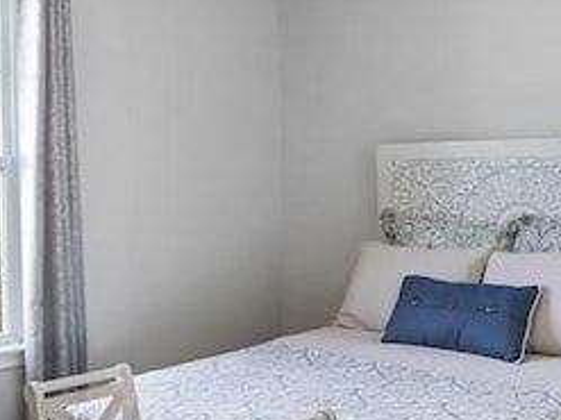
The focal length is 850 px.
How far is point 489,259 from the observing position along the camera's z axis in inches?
141

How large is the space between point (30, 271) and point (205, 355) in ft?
4.13

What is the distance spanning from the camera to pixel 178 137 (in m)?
4.20

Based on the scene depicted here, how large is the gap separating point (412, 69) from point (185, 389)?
7.48 ft

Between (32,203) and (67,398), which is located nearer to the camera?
(67,398)

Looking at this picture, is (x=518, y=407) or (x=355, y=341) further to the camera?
(x=355, y=341)

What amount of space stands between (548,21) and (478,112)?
20.3 inches

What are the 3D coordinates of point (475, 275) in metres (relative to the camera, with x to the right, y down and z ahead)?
(0.79, 0.27, 3.56)

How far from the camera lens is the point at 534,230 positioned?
3.67 metres

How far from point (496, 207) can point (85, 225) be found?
6.16 feet

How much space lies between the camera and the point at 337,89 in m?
4.63

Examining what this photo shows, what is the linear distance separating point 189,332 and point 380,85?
161cm

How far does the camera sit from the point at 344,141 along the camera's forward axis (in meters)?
4.62

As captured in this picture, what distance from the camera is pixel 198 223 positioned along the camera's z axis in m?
4.32

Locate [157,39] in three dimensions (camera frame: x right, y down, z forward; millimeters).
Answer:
(-598, -827, 4071)

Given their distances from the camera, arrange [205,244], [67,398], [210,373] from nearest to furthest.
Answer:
[67,398] < [210,373] < [205,244]

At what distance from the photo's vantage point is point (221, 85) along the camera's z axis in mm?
4449

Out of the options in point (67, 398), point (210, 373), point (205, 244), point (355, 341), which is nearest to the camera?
point (67, 398)

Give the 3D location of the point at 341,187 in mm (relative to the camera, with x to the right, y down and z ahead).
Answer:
(325, -125, 4639)

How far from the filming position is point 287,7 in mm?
4803

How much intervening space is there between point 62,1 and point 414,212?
195 cm

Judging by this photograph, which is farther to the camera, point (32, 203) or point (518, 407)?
point (32, 203)

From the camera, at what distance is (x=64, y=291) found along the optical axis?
344 centimetres
